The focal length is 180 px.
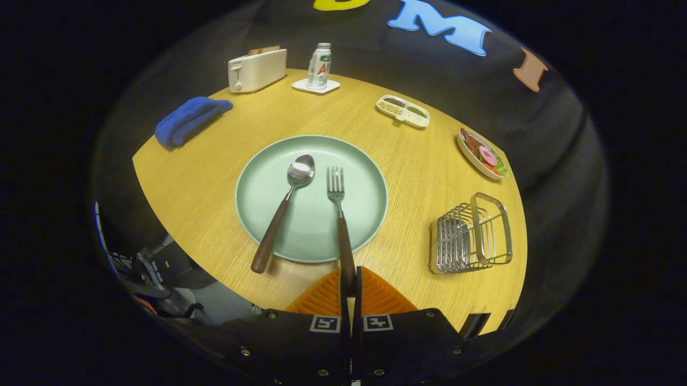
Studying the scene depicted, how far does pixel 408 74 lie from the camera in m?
0.476

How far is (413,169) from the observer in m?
0.321

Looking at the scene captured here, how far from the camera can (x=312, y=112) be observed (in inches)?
14.44

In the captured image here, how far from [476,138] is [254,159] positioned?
0.642m

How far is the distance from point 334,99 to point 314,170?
320mm

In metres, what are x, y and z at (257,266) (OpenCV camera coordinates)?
(-0.089, 0.075, 0.147)

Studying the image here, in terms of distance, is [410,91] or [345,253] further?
[410,91]

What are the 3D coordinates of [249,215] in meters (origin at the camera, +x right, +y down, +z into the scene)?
(-0.128, 0.024, 0.204)

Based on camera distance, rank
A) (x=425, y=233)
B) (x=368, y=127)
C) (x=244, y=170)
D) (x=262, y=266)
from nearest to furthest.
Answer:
(x=262, y=266)
(x=244, y=170)
(x=425, y=233)
(x=368, y=127)

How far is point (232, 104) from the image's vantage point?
0.323 meters

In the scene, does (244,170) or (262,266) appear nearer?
(262,266)

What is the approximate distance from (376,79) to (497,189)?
0.642 metres

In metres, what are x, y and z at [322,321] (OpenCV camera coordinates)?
(-0.012, 0.066, 0.063)

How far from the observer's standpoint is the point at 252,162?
228mm

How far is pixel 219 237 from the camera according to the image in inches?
7.43

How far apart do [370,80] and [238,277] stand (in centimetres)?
82.1

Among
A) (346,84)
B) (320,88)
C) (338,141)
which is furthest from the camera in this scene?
(346,84)

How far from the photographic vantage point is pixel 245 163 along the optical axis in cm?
26.0

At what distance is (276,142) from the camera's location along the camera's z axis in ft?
0.829

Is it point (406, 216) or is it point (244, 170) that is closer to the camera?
point (244, 170)

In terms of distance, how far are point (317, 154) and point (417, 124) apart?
304 mm

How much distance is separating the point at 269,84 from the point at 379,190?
580 mm

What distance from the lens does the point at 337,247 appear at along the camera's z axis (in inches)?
8.16
